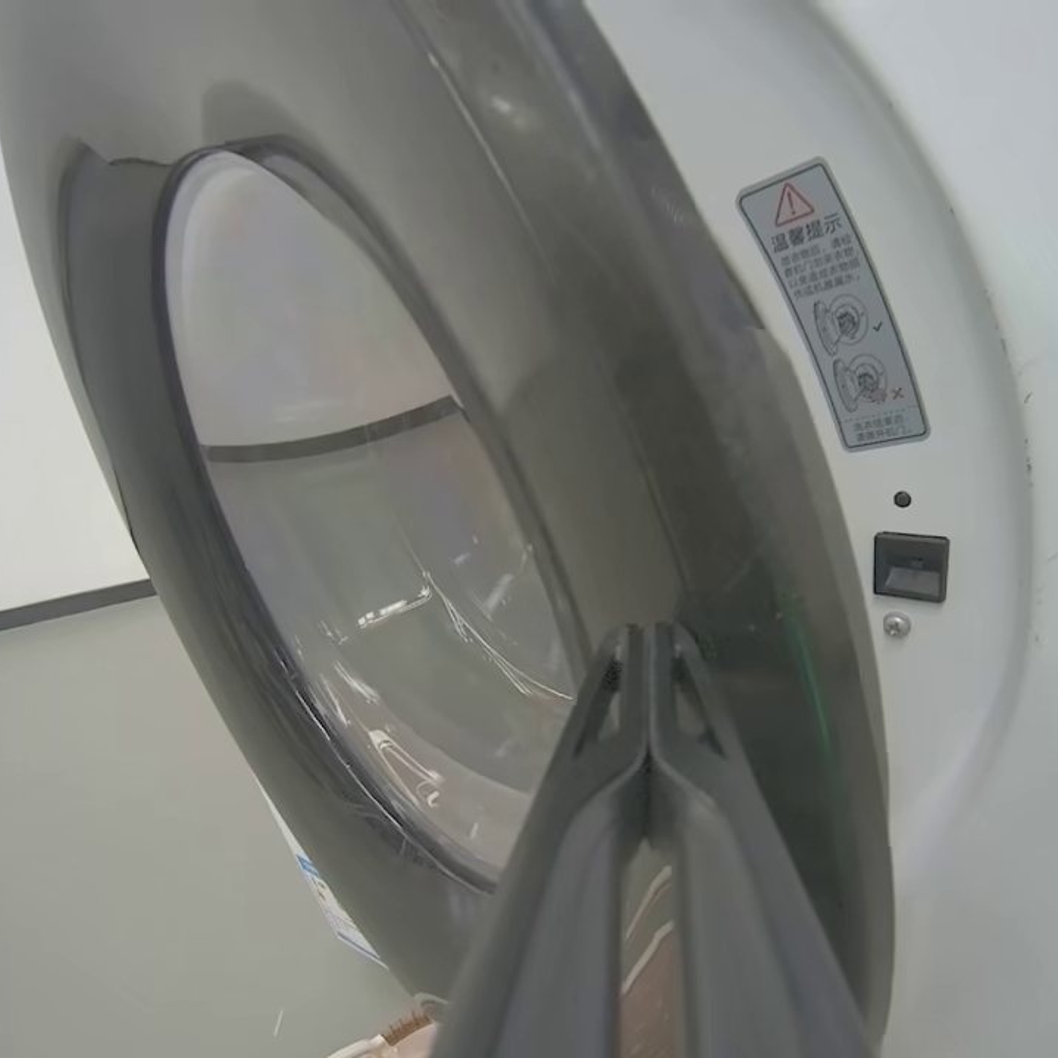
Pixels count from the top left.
The width of the warning sticker located at (797, 215) is 2.6 centimeters.
Lengthwise, the warning sticker located at (797, 215) comes in at around 8.9 centimeters.
